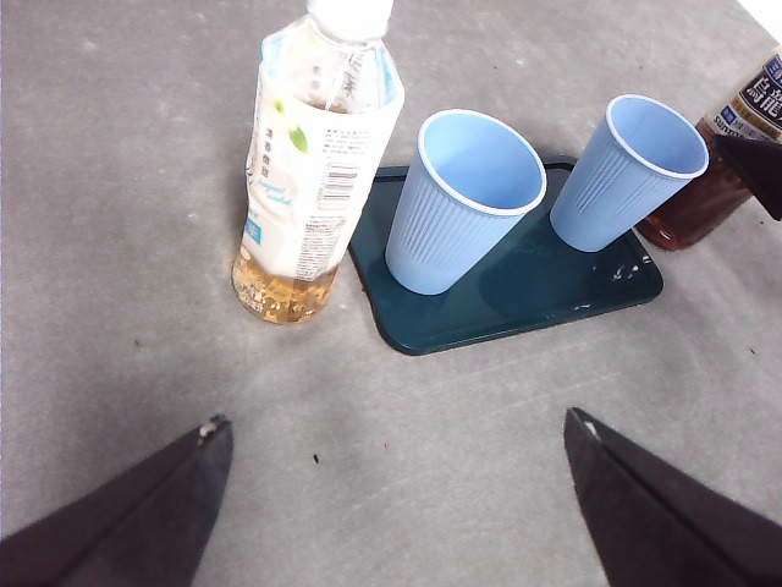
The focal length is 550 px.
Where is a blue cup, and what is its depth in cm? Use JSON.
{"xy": [477, 176], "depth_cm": 37.7}
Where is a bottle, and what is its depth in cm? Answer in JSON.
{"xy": [330, 97], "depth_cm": 22.7}
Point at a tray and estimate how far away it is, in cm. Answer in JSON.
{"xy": [533, 281], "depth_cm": 43.6}
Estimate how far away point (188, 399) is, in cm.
31.3
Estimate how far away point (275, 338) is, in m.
0.349
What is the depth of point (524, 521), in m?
0.335
